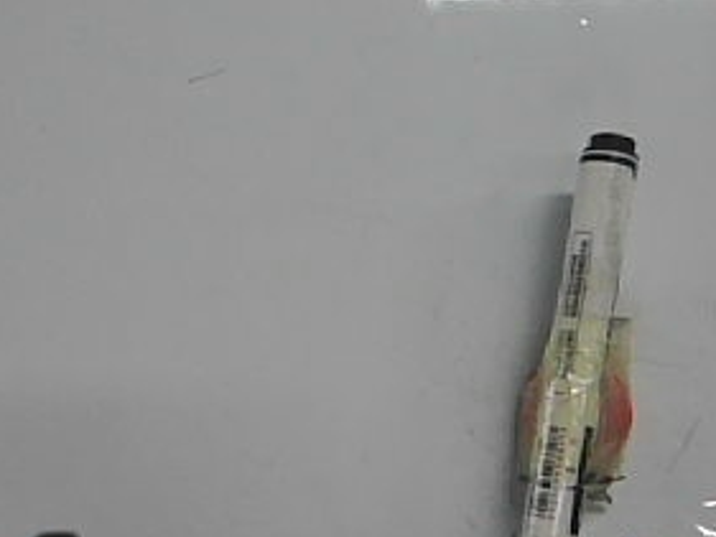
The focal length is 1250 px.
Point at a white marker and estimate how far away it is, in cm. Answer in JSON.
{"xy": [582, 367], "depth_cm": 32.4}
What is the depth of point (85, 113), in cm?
36.5
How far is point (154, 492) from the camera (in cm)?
34.4
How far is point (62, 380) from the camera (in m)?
0.349
